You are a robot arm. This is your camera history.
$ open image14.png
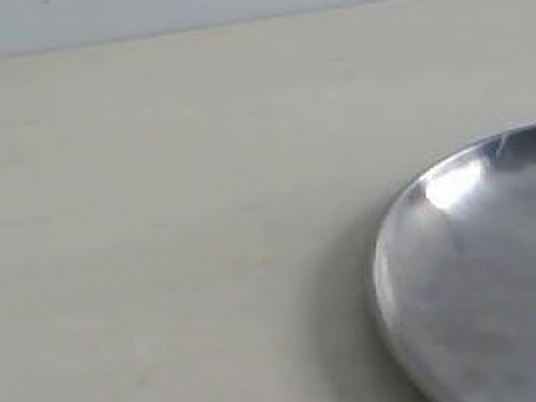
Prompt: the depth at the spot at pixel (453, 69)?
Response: approx. 59.1 centimetres

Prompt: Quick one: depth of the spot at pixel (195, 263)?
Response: approx. 44.5 centimetres

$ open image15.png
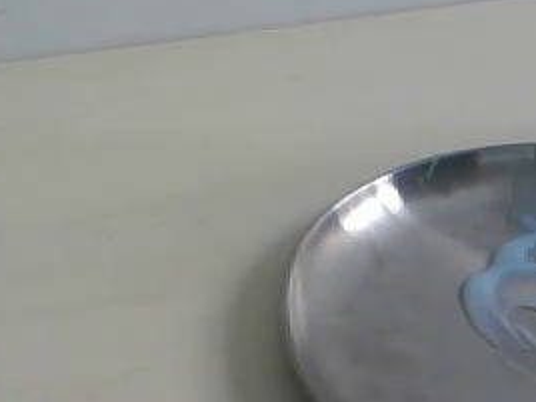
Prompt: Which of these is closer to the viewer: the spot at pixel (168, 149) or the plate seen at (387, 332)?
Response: the plate seen at (387, 332)

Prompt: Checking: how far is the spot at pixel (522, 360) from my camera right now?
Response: approx. 39.1 centimetres

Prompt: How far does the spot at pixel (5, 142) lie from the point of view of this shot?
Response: approx. 55.7 centimetres

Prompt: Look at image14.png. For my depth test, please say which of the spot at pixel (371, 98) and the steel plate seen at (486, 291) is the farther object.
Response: the spot at pixel (371, 98)

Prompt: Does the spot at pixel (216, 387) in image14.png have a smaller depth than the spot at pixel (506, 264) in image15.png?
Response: yep

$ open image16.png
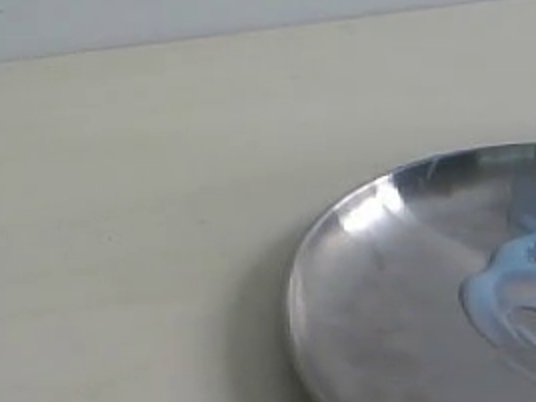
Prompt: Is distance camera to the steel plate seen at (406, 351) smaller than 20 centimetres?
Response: nope

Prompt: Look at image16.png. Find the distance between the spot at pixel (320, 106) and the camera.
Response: approx. 58.4 centimetres

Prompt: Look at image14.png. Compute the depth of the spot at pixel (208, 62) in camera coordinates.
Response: approx. 62.5 centimetres

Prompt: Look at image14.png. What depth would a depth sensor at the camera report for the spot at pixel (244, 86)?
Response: approx. 59.2 centimetres

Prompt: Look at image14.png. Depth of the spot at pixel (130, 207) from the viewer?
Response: approx. 48.7 centimetres

